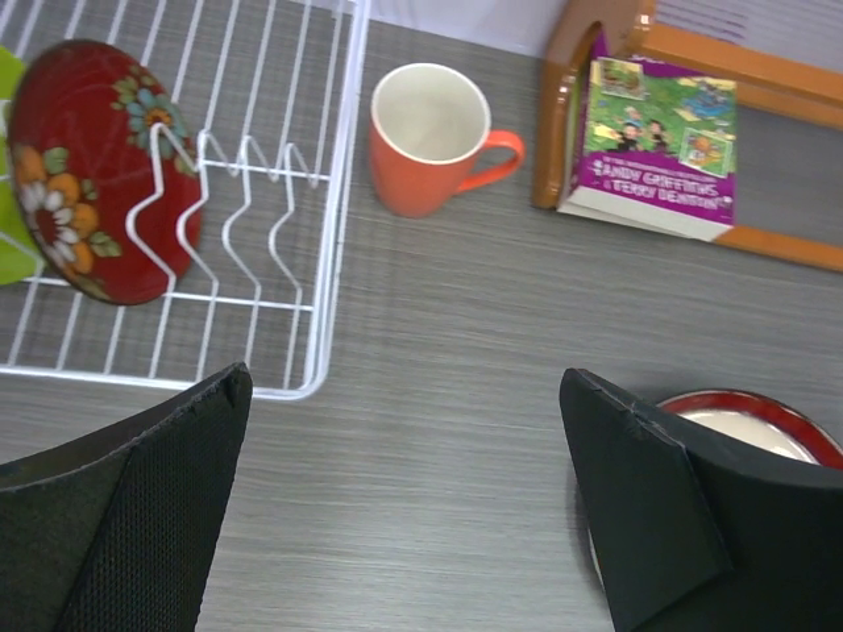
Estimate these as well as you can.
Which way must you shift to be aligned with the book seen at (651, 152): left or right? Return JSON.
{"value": "right"}
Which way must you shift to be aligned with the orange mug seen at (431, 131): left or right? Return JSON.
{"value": "right"}
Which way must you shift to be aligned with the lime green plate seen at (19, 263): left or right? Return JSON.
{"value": "left"}
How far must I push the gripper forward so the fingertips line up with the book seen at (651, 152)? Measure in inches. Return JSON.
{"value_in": 11.0}
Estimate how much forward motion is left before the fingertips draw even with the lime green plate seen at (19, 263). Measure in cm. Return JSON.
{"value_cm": 16.5}
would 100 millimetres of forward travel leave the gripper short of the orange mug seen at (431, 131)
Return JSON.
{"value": true}
